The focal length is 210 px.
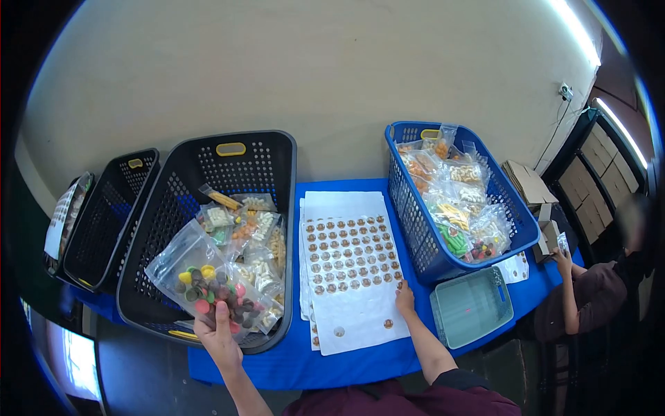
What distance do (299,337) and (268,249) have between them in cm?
29.5

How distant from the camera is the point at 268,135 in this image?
1.869ft

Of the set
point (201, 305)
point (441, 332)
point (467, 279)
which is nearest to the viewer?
point (201, 305)

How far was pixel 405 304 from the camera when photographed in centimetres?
56.0

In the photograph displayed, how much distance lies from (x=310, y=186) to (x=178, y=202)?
0.53 m

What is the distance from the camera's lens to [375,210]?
2.804 ft

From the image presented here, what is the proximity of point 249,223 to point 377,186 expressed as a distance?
55.6 cm

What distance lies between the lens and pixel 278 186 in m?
0.71

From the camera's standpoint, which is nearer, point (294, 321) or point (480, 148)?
point (294, 321)

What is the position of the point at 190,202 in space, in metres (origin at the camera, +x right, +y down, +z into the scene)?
(-0.520, -0.032, 0.631)

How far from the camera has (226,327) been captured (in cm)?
21.5

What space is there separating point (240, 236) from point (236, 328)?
44.0 cm

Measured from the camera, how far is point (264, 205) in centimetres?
73.8

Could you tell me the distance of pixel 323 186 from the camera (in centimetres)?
90.1

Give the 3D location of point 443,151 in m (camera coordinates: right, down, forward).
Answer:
(0.441, -0.243, 0.767)

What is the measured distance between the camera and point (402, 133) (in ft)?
2.37

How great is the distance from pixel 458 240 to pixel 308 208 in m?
0.56

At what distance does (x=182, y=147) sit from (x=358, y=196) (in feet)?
2.30

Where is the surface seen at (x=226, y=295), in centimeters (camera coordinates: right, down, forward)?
(-13.8, 10.6, 22.8)

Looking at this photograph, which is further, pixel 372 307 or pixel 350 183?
pixel 350 183

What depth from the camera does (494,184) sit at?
0.66 metres

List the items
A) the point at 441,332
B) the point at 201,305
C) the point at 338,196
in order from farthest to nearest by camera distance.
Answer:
the point at 338,196 > the point at 441,332 > the point at 201,305
